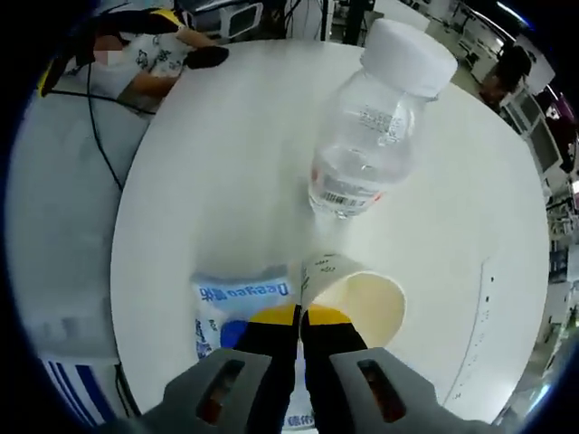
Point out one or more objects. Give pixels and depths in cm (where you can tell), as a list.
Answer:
- white table (208, 172): 20.8 cm
- clear water bottle (375, 127)
- paper cup (357, 300)

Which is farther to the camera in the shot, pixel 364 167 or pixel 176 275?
pixel 176 275

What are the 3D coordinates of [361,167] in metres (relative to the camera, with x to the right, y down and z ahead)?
(0.030, -0.025, 0.085)

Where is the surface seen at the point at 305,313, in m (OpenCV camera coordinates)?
(0.004, 0.051, 0.097)

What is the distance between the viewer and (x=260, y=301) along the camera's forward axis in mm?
169

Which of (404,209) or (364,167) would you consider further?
(404,209)

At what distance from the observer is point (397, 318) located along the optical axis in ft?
0.306

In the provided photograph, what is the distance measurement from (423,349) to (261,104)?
398 mm

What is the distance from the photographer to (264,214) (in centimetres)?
19.8

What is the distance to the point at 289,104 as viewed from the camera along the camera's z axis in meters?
0.231

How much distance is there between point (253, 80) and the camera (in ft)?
0.804

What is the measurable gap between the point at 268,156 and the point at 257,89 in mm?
134

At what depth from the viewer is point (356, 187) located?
9.9 cm

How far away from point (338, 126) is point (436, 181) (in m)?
0.216

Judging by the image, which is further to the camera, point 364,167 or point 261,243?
point 261,243

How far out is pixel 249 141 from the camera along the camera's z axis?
21.7 cm

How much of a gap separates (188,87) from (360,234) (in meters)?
0.380

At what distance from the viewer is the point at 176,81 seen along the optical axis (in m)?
0.256
